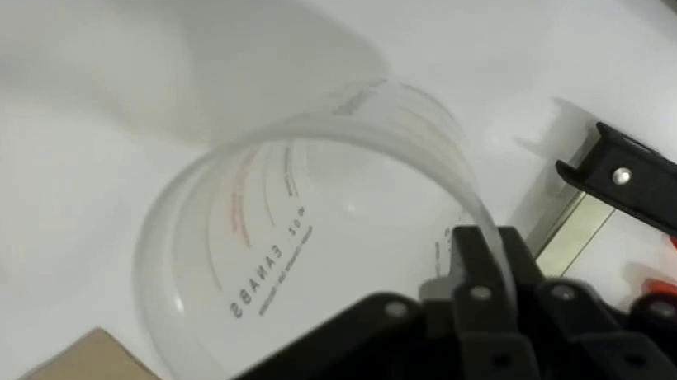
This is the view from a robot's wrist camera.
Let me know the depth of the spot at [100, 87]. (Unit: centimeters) 26.3 centimeters.
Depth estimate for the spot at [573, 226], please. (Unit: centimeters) 27.2 centimeters.
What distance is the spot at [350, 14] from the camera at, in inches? 9.7 inches.
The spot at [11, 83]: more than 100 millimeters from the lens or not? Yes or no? Yes.
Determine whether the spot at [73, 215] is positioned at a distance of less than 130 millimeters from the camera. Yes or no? No.
